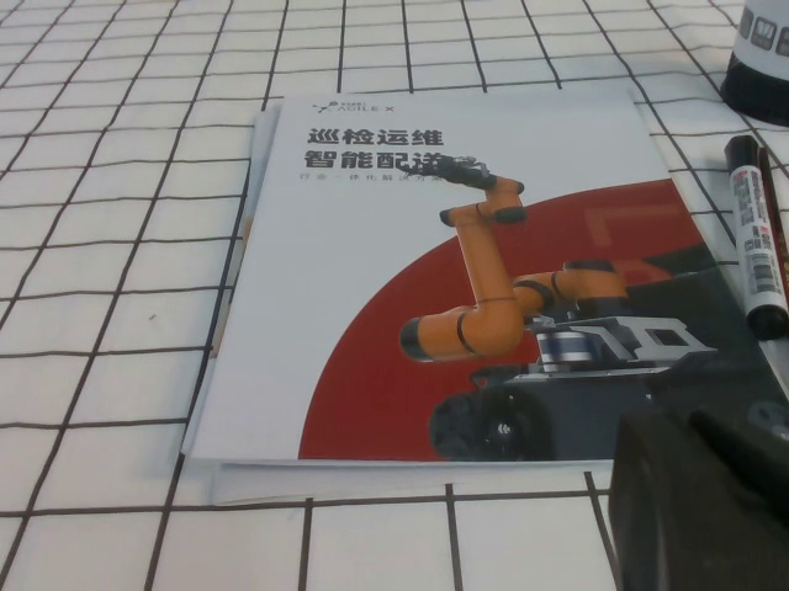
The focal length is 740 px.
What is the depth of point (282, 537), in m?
0.249
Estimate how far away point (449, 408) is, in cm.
28.1
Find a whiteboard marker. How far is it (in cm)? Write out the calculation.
Pixel: (762, 283)
Edges: (736, 240), (774, 234)
Size in pixels = sqrt((774 - 736)^2 + (240 - 234)^2) = 38 px
Physical size ≈ 1.7 cm
Distance = focal length * physical size / size in pixels = 740 * 1.7 / 38 = 33.1 cm
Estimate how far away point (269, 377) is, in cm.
29.6
